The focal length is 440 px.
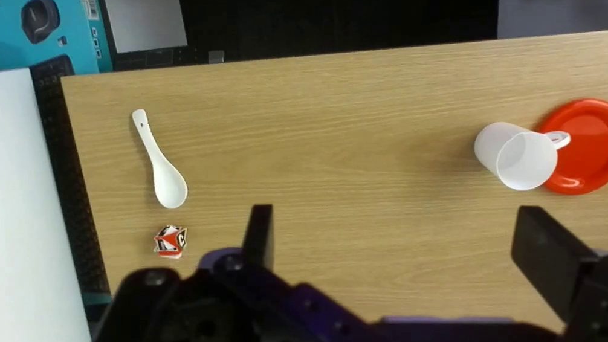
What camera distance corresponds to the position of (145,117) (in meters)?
0.60

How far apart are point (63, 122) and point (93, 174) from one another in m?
0.09

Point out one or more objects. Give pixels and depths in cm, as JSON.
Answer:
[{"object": "red plate", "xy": [598, 151], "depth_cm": 60.8}, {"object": "white mug", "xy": [523, 159], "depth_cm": 60.8}, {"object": "white spoon", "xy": [166, 175], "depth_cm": 62.5}]

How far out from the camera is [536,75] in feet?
1.91

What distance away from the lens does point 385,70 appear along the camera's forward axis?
0.58 metres

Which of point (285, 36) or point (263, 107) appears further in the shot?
point (285, 36)

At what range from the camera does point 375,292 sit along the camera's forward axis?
0.69m

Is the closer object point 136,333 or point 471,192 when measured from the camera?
point 136,333

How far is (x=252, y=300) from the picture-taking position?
99mm

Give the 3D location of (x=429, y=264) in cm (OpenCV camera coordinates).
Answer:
(19.1, 14.3, 67.3)

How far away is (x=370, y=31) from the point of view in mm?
1271

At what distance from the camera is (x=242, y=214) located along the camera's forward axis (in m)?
0.65

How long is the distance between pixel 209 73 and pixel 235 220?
0.699 ft

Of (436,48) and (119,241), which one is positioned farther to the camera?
(119,241)

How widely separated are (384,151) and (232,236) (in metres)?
0.26

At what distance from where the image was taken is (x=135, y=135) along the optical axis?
617 millimetres

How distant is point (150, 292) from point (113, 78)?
0.56 m

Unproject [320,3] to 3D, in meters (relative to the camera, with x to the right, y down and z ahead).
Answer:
(0.046, -0.474, 1.248)
